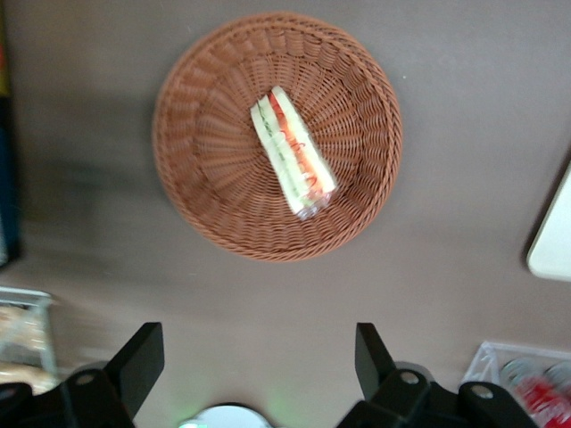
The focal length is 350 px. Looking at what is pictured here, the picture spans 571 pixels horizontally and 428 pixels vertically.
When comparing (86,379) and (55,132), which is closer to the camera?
(86,379)

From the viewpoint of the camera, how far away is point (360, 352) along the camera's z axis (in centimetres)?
13.9

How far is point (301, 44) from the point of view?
385 mm

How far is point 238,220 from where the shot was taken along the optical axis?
1.569 feet

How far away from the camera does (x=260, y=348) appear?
0.59 m

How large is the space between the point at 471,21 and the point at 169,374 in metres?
0.69

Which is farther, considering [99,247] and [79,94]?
[99,247]

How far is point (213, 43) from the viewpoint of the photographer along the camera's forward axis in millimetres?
366

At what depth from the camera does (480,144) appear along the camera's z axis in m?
0.45

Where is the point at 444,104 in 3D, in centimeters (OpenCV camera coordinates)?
(19.6, -14.3, 43.1)

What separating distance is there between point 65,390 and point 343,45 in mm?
371

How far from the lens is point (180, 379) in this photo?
0.62 meters

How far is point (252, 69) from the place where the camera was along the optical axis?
412 millimetres

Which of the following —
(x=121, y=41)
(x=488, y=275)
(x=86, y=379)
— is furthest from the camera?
(x=488, y=275)

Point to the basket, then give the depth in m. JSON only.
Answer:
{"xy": [205, 178], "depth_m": 0.467}

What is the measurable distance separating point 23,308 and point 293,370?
44.6 cm

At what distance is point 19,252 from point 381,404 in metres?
0.56

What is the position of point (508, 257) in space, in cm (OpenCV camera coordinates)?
(33.0, 5.8, 51.4)

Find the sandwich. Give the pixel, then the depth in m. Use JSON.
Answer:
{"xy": [293, 152], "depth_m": 0.371}
